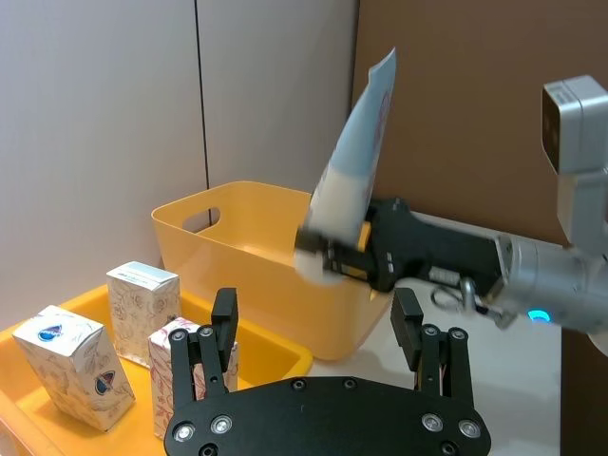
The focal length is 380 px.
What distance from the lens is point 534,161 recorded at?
71.5 centimetres

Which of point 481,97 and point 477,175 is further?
point 477,175

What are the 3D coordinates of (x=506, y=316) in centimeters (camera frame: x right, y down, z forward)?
(16.5, 7.0, 30.0)

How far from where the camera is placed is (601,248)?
23.5 cm

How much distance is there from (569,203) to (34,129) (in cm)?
45.5

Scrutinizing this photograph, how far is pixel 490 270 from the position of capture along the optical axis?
0.27m

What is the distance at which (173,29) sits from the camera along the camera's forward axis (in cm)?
46.0

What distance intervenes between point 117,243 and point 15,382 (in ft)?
0.61

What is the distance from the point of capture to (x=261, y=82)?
621mm

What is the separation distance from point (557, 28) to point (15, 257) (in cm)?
86.1

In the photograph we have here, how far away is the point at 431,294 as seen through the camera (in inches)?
20.93

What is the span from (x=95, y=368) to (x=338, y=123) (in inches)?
28.73

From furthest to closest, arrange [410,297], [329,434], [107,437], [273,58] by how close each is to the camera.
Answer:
[273,58], [107,437], [410,297], [329,434]

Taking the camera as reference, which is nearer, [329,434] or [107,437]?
[329,434]

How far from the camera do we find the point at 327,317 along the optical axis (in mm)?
377

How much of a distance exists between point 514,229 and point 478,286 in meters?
0.59

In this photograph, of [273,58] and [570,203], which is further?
[273,58]

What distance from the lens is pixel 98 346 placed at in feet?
0.94

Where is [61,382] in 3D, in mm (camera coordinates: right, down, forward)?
(-190, 120, 290)

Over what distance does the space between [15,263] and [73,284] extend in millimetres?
69

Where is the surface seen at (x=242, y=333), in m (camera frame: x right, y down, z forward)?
(-0.057, 0.099, 0.354)

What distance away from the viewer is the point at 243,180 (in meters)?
0.65

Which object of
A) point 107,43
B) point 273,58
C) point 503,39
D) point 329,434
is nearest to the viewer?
point 329,434
